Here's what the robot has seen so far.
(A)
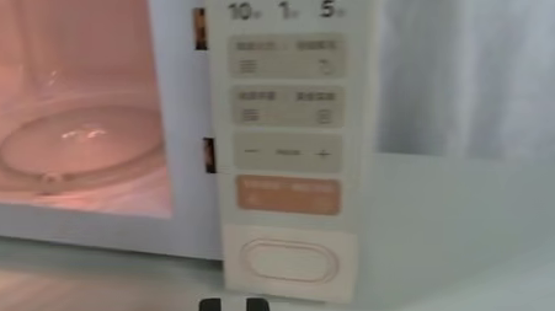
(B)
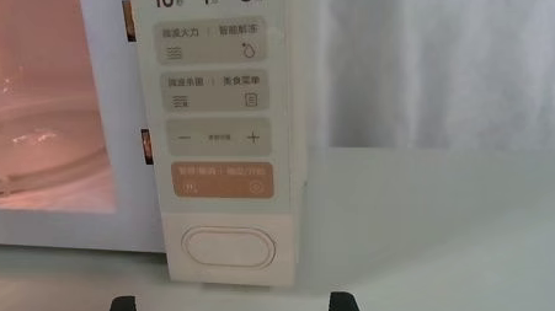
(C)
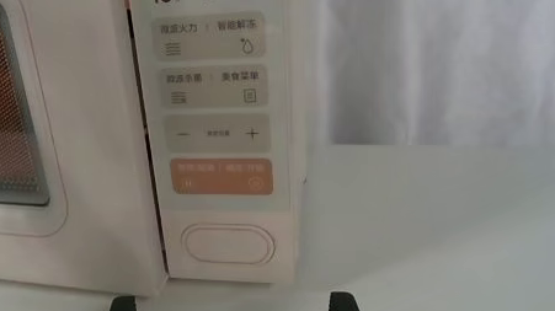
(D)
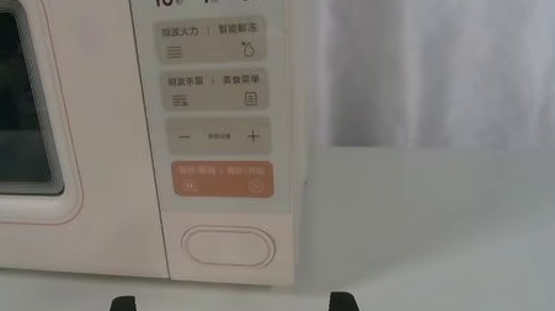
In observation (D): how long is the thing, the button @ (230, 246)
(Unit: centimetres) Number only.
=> 5.7
